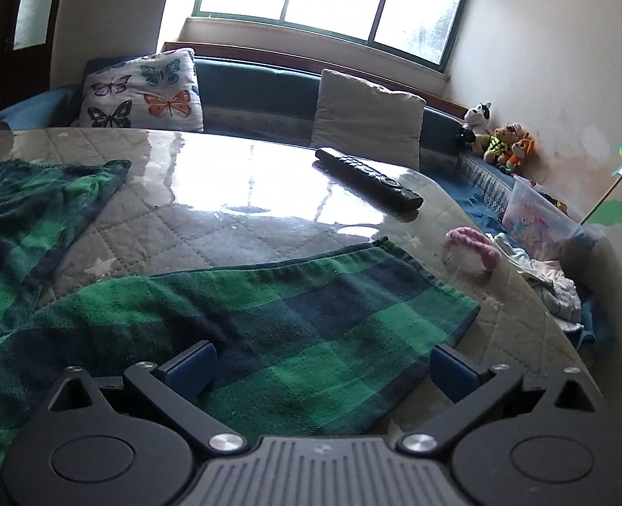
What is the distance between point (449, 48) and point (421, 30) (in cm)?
28.7

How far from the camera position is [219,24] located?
6.248 ft

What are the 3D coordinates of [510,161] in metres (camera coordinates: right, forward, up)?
(1.070, 1.500, 0.510)

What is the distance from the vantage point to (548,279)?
86.6 centimetres

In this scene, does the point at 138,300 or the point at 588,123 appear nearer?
the point at 138,300

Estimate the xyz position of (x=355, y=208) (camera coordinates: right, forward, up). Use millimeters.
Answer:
(48, 351, 48)

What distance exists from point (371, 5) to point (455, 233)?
8.462 feet

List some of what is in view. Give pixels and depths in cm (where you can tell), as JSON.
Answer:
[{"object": "black remote", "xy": [369, 177], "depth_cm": 39.8}, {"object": "beige cushion", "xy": [367, 119], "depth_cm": 159.1}, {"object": "butterfly cushion", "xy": [143, 91], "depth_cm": 125.4}, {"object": "pink hair tie", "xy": [489, 256]}]

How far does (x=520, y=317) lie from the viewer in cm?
25.0

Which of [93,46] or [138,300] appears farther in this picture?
[93,46]

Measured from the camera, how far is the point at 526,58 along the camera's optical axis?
1398 mm

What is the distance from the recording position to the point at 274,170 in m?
0.389

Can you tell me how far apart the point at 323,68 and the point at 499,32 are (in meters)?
1.276

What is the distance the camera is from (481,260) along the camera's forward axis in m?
0.299

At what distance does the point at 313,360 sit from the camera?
0.166 meters

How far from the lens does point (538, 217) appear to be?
1084mm

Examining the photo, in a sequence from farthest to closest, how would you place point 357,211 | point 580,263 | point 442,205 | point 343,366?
1. point 580,263
2. point 442,205
3. point 357,211
4. point 343,366

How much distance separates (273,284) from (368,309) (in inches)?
2.48
